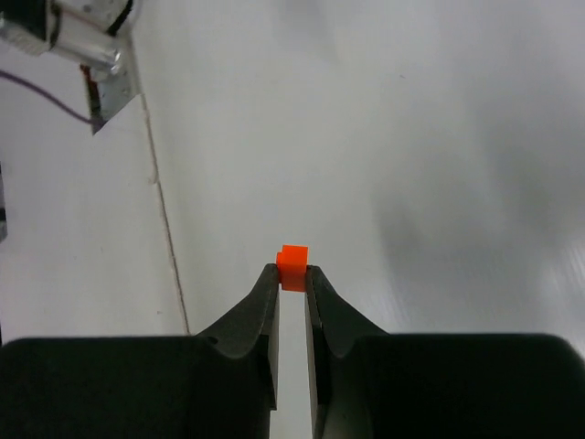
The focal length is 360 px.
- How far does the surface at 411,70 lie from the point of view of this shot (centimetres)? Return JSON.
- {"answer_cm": 27.8}
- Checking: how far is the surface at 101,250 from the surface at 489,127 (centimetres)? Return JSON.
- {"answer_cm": 51.8}
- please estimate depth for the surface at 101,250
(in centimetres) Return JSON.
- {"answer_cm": 52.6}
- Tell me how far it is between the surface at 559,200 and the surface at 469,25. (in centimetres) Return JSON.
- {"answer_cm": 13.8}
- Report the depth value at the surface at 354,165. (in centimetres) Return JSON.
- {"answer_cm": 30.5}
